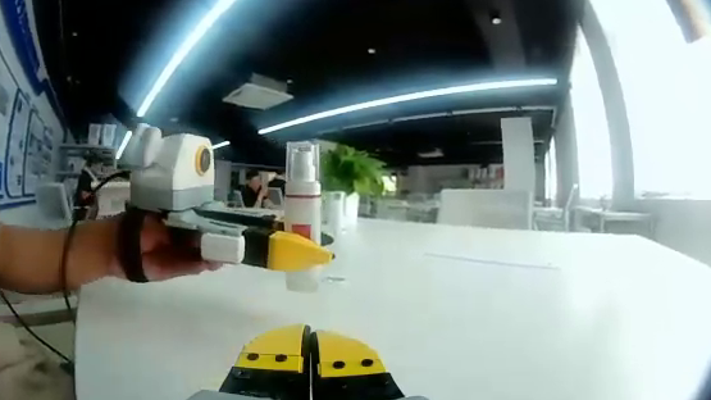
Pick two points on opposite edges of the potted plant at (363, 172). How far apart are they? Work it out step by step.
Actual size ≈ 22.5 cm
Edges: (332, 192), (382, 162)
Apparent size = √((382 - 332)² + (192 - 162)²) = 58 px
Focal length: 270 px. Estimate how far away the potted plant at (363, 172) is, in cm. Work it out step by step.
Distance from the camera = focal length × actual size / apparent size = 270 × 22.5 / 58 = 104.7 cm
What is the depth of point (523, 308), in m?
0.21
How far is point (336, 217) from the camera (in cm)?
101.6
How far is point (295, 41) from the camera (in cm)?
274.8
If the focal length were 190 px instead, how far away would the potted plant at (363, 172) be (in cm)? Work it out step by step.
Distance from the camera = focal length × actual size / apparent size = 190 × 22.5 / 58 = 73.7 cm
